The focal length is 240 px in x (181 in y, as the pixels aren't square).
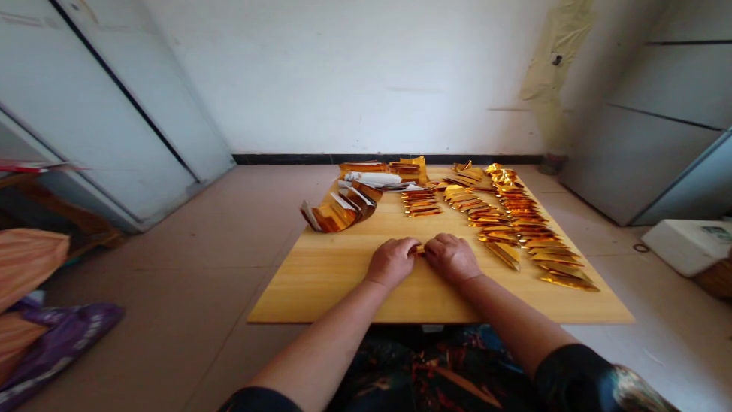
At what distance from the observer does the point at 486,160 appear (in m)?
1.772

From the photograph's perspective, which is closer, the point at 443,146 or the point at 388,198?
the point at 388,198

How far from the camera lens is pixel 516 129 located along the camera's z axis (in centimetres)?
148.5

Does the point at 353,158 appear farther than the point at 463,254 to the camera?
Yes

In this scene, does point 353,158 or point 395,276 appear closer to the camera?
point 395,276

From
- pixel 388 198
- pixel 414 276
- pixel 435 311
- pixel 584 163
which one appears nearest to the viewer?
pixel 435 311

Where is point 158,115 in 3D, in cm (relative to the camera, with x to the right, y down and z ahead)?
(-107.6, -65.0, 144.6)

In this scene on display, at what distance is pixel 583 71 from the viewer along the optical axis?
98.7 cm

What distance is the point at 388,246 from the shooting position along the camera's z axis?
17.37 inches

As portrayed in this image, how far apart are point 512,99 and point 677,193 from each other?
110.2 centimetres

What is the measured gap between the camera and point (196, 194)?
1.820 metres

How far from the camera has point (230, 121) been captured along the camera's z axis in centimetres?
176.1

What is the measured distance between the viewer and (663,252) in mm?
867

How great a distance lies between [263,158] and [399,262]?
186.5cm

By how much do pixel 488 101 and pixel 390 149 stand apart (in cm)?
83.0

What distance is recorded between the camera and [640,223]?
1040 millimetres

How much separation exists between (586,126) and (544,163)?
0.492 meters

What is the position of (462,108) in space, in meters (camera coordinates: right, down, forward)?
(0.659, -0.897, 1.441)

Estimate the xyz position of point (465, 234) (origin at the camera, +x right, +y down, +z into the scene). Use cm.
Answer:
(22.3, 8.6, 51.7)

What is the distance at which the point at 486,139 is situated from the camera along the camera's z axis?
156.3 centimetres

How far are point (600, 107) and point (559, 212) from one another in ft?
2.753

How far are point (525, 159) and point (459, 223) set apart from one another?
1594 millimetres

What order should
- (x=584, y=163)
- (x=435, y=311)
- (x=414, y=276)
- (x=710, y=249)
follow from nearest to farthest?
(x=435, y=311) → (x=414, y=276) → (x=710, y=249) → (x=584, y=163)
